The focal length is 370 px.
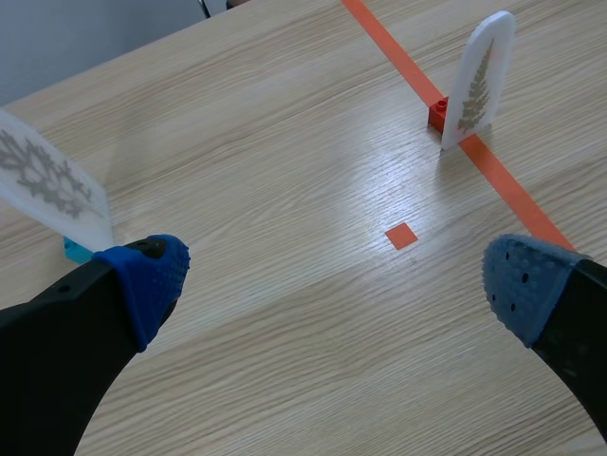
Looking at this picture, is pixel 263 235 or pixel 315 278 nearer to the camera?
pixel 315 278

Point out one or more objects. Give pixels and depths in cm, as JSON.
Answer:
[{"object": "small red block", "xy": [436, 114], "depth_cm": 34.1}]

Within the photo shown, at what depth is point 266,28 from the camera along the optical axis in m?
0.449

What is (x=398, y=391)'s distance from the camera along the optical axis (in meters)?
0.267

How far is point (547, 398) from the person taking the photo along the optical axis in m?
0.249

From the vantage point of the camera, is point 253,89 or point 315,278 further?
point 253,89

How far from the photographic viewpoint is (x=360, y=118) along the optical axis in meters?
0.370

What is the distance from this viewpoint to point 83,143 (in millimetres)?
424

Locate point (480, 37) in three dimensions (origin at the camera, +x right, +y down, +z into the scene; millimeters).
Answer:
(118, -134, 251)

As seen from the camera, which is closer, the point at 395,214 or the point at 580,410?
the point at 580,410

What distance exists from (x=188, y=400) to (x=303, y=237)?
161 millimetres

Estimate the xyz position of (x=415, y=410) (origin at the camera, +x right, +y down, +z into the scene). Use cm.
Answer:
(7.7, 12.3, 26.0)

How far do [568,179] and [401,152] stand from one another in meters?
0.139

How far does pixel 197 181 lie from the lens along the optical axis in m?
0.374

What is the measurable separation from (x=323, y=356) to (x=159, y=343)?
13.9 cm

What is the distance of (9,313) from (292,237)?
272 mm

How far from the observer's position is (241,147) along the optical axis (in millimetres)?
382

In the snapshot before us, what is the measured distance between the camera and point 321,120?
1.241 feet
